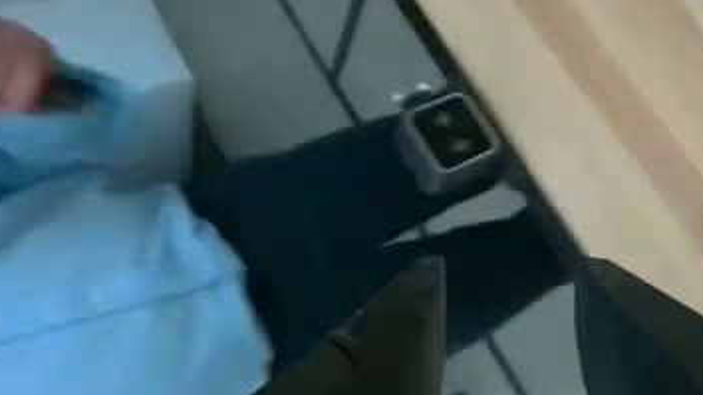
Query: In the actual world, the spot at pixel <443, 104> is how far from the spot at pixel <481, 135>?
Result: Approx. 3.0 centimeters
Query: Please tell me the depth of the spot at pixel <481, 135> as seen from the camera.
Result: Approx. 37.0 centimeters
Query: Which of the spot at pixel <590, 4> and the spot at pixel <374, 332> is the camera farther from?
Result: The spot at pixel <590, 4>
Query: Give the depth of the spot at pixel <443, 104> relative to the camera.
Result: Approx. 37.9 centimeters
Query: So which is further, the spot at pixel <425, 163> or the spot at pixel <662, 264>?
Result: The spot at pixel <425, 163>
